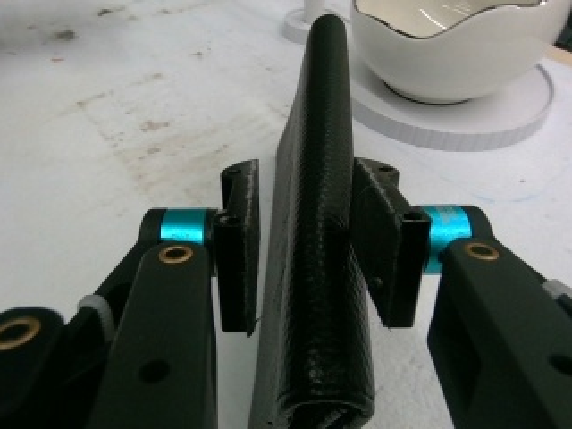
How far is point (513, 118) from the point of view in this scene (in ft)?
0.898

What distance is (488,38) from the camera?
8.59 inches

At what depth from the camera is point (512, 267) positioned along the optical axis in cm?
7.0

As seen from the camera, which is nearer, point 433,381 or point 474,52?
point 433,381

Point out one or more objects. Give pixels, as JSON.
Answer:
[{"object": "case", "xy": [317, 134]}]

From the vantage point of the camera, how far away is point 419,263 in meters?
0.084

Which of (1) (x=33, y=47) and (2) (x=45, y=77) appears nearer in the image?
(2) (x=45, y=77)

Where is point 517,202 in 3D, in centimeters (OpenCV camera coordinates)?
(14.0, -0.7, 23.8)

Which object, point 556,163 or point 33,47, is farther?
point 33,47

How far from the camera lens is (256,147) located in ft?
0.897

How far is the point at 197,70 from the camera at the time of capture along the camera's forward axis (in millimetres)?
347

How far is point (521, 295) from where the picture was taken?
63 mm

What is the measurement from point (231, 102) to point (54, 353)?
281mm

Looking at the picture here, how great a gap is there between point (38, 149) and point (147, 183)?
96mm

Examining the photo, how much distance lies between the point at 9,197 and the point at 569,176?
36.0 centimetres

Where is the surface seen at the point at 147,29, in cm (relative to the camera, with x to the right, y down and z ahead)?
(-14.8, -19.8, 40.9)

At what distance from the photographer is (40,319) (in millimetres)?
57

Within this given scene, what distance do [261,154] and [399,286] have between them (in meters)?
0.196
